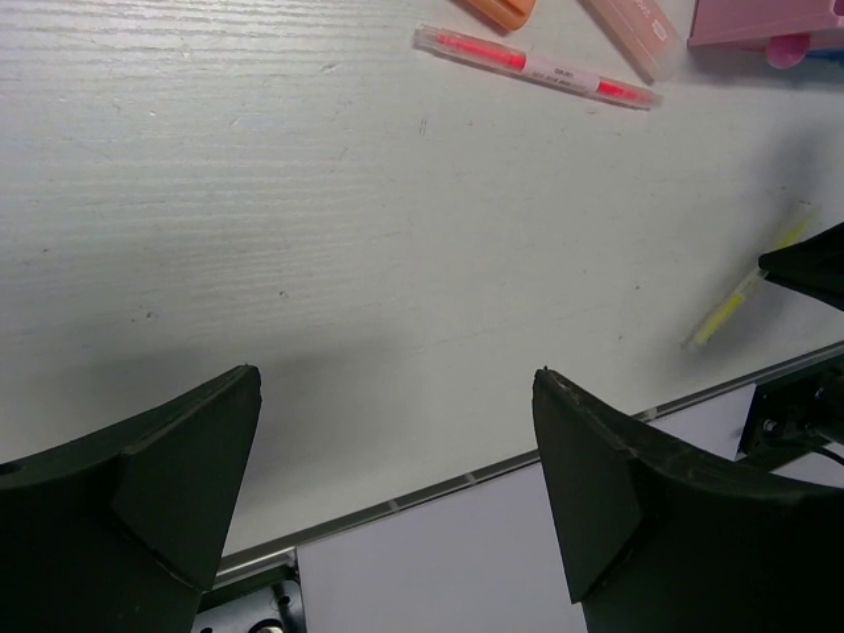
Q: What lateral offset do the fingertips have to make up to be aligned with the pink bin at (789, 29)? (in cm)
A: 18.5 centimetres right
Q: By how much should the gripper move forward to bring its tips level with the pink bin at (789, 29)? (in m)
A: 0.185 metres
